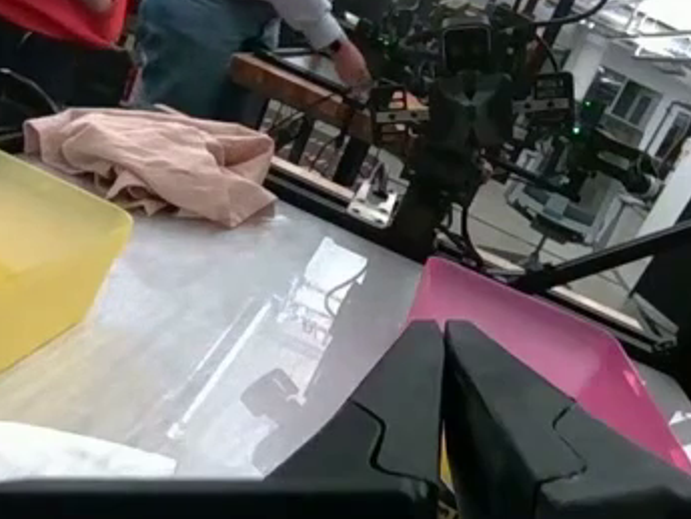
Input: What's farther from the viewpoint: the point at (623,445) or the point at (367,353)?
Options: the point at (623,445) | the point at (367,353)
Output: the point at (367,353)
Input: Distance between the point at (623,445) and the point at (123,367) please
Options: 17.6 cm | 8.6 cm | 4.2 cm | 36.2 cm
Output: 36.2 cm
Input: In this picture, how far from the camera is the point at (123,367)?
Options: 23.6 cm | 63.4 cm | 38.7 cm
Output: 38.7 cm
